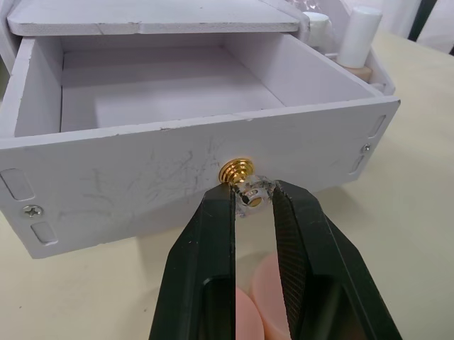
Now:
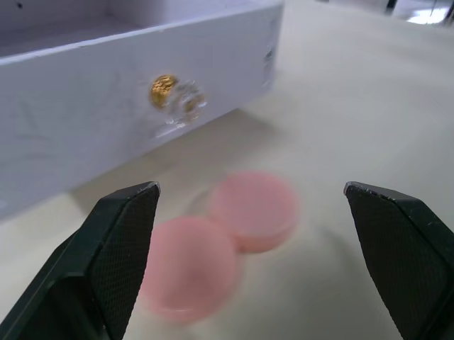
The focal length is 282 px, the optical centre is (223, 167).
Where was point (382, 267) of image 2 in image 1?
on the gripper
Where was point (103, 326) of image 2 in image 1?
on the gripper
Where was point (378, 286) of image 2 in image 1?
on the gripper
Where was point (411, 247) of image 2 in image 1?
on the gripper
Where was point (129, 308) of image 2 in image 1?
on the gripper
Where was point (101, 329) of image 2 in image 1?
on the gripper
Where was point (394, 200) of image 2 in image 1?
on the gripper
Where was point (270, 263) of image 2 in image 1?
out of view
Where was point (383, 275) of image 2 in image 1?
on the gripper
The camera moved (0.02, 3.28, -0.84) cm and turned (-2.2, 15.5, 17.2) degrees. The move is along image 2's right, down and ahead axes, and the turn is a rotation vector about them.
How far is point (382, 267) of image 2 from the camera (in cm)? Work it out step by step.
In image 1: it moves with the camera, so can't triangulate
Estimated depth ≈ 7.7 cm
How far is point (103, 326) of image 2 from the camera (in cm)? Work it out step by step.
In image 1: it moves with the camera, so can't triangulate
Estimated depth ≈ 6.1 cm
